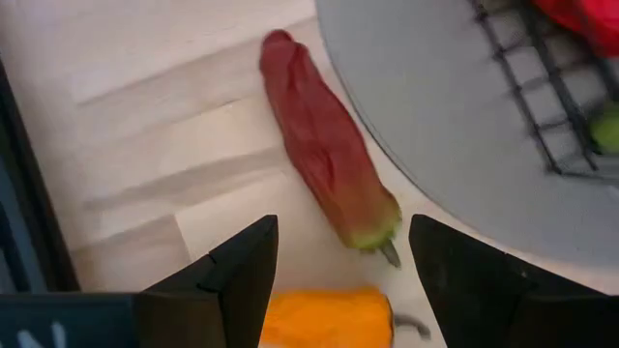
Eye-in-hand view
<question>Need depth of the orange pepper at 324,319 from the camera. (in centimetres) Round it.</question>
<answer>15 centimeters.</answer>
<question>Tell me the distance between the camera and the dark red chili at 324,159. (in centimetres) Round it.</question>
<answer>15 centimeters.</answer>
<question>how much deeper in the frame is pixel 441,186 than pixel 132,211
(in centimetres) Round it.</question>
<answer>3 centimeters.</answer>
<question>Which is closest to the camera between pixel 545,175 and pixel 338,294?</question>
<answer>Pixel 338,294.</answer>
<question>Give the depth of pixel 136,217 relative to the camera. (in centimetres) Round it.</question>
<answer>16 centimeters.</answer>
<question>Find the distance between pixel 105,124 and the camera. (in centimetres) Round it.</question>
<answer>16 centimeters.</answer>
